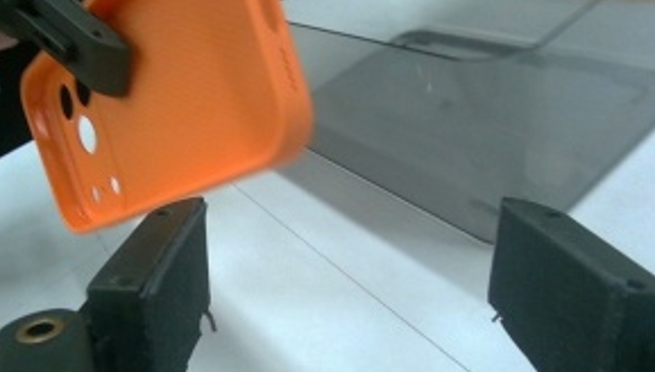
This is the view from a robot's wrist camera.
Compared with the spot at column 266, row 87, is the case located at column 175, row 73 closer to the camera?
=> nope
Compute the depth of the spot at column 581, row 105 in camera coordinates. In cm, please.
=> I'd say 20.3 cm.
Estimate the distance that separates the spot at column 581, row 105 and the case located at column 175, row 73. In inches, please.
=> ~6.2 in
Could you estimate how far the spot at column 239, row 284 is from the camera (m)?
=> About 0.261 m.
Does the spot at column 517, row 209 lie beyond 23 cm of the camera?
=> nope
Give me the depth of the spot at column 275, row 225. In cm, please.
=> Its depth is about 28.9 cm.
